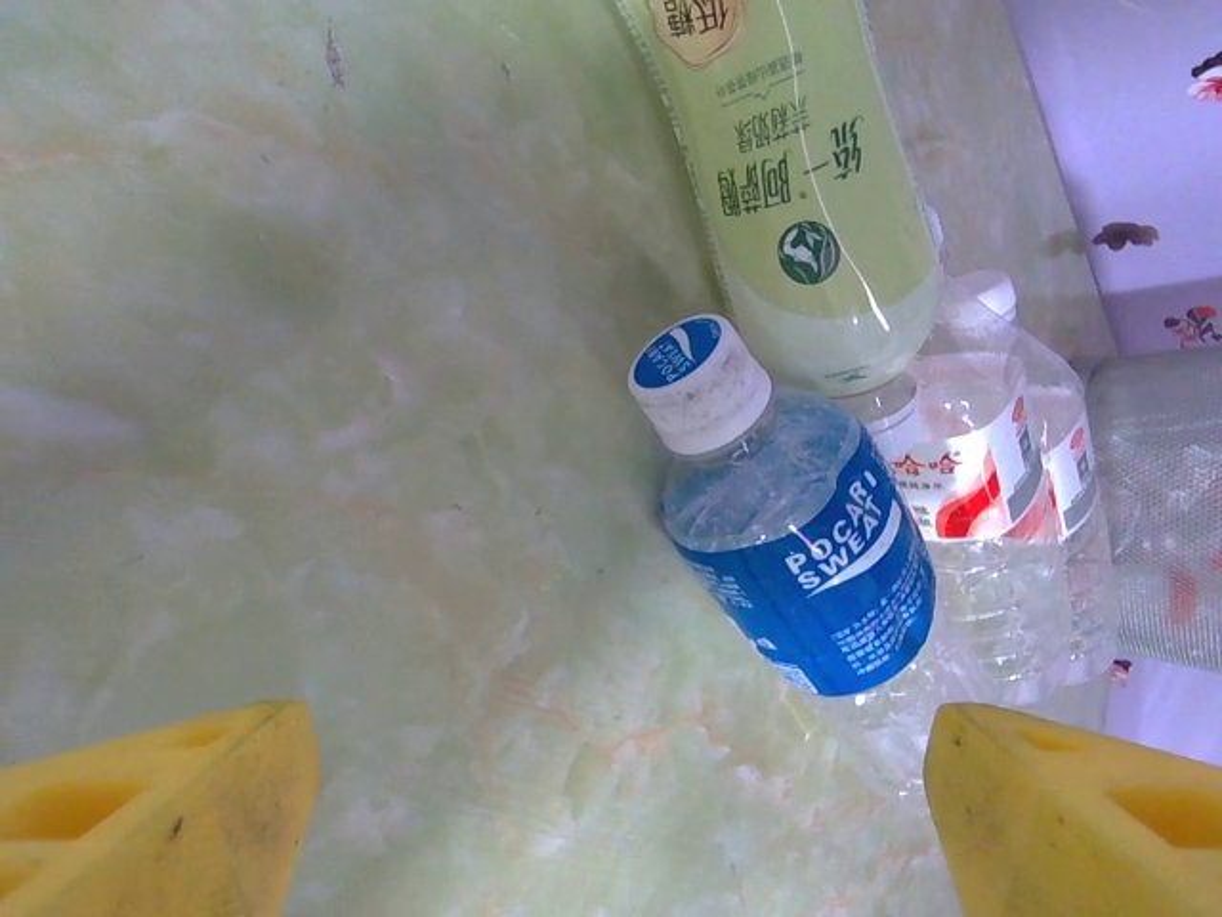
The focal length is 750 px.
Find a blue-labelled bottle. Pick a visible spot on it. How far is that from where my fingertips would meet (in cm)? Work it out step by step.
Where the fingertips would meet: pixel (619, 692), depth ≈ 9.5 cm
Blue-labelled bottle: pixel (783, 507), depth ≈ 18.5 cm
Forward = object depth - fingertip depth = 18.5 - 9.5 = 9.0 cm
Right of the fingertips ≈ 4.1 cm
Down from the fingertips ≈ -1.8 cm
Total distance = sqrt(forward^2 + right^2 + down^2) = sqrt(9.0^2 + 4.1^2 + (-1.8)^2) = 10.1 cm
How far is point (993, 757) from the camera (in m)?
0.078
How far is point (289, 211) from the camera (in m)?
0.144
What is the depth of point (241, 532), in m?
0.139
